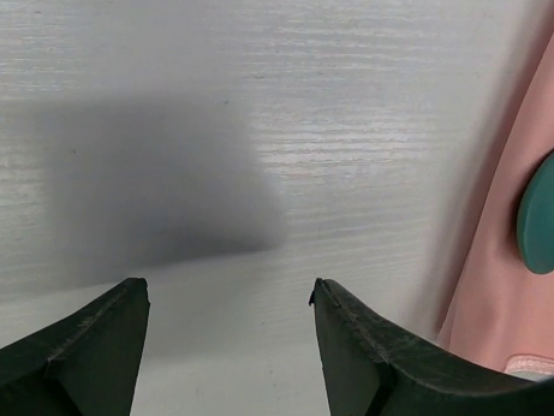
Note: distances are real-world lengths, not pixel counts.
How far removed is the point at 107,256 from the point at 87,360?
6.3 centimetres

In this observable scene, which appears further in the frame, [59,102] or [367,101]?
[367,101]

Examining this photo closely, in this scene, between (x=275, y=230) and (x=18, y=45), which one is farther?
(x=275, y=230)

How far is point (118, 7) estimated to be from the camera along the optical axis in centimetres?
12.0

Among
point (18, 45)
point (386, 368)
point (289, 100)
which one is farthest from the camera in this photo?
point (289, 100)

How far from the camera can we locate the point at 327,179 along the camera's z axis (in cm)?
16.0

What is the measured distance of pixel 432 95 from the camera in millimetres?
158

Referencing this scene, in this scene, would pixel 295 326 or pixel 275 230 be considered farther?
pixel 295 326

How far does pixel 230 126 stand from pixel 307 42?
32 mm

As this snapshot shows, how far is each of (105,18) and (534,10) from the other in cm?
12.9

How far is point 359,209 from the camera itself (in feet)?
0.556

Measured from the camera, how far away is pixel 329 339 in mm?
119

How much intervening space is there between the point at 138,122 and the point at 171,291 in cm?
6.1

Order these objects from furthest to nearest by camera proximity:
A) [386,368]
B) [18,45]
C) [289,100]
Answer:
[289,100] > [18,45] > [386,368]

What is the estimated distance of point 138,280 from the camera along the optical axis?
137mm

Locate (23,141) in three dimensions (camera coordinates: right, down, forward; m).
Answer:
(-0.070, -0.018, 0.126)

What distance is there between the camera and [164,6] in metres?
0.123

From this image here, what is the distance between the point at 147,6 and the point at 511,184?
13.7 cm

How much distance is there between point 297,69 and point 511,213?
102 mm

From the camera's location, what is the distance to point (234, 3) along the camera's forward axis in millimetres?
128

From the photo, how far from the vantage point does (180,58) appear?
12.9 centimetres

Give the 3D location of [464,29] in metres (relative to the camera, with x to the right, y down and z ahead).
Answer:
(0.057, -0.055, 0.151)

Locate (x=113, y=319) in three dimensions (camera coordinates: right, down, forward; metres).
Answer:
(-0.039, 0.026, 0.107)
